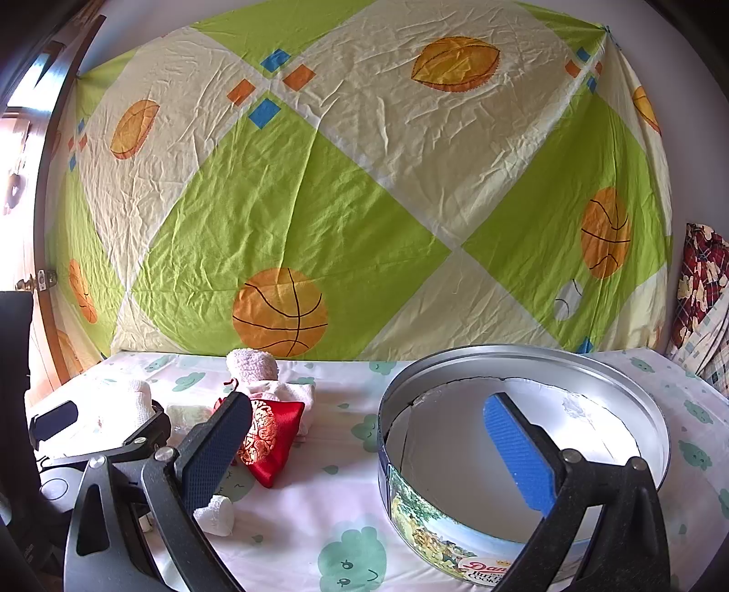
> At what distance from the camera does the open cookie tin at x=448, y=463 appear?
220 millimetres
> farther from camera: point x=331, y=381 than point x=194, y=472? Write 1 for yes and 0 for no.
1
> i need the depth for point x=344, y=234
347 millimetres
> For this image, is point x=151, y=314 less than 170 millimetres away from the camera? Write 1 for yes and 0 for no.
0
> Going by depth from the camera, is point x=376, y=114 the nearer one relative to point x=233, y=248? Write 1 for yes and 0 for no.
1
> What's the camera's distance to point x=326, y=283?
372 millimetres
